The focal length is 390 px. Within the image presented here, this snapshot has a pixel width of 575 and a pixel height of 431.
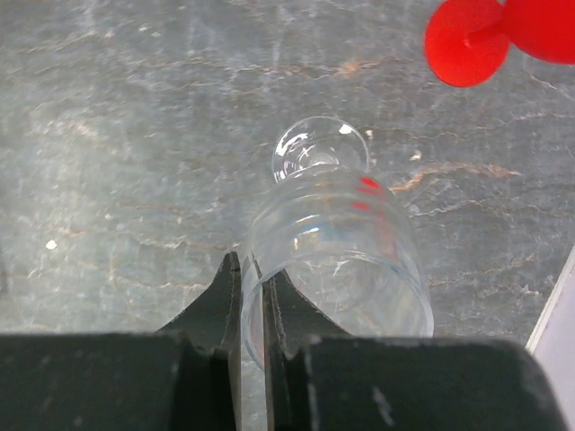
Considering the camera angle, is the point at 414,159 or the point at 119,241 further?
the point at 414,159

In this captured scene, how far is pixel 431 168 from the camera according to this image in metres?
0.355

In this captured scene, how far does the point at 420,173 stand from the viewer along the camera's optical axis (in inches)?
13.96

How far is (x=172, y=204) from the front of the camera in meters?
0.325

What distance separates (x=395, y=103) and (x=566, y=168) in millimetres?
177

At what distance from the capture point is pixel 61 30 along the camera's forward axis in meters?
0.285

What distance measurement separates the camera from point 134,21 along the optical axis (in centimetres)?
29.2

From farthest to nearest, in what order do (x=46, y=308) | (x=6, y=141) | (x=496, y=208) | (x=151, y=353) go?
1. (x=496, y=208)
2. (x=46, y=308)
3. (x=6, y=141)
4. (x=151, y=353)

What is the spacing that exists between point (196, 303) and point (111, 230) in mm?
261

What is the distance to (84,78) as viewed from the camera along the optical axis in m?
0.294

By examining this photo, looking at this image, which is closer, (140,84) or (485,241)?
(140,84)

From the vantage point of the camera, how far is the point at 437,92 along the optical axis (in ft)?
1.123

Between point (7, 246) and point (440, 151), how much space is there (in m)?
0.383

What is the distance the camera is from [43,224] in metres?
0.311

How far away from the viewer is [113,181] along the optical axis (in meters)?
0.314

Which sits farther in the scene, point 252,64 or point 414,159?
point 414,159

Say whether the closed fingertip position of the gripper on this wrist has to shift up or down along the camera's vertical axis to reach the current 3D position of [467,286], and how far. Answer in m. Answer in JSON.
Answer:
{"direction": "down", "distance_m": 0.051}

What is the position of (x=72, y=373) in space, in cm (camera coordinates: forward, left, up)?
(3.1, 1.8, -1.3)

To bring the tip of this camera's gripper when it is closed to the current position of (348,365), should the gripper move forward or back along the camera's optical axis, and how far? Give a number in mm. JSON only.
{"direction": "back", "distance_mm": 116}

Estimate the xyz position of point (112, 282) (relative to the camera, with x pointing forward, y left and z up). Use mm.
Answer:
(330, 154, -59)

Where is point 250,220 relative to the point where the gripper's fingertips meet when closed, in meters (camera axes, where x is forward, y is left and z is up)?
(0.190, 0.021, 0.013)

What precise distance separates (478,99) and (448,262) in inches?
5.87

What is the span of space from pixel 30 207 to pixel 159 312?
14.1 cm

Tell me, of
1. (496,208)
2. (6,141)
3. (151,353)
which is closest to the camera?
(151,353)

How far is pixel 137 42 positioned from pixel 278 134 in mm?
133

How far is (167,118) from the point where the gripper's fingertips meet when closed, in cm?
20.7

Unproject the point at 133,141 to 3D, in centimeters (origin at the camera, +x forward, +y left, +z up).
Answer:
(31.0, 12.7, 6.1)
